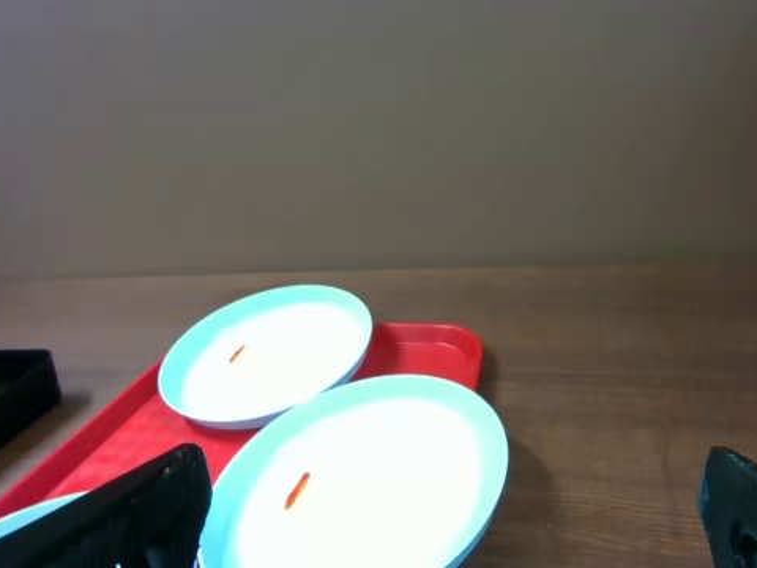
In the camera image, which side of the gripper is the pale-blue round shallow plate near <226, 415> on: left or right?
left

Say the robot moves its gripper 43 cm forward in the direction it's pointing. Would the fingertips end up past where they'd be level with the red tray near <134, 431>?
yep

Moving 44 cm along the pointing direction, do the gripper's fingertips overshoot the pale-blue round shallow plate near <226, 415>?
yep

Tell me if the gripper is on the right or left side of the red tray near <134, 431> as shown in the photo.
right

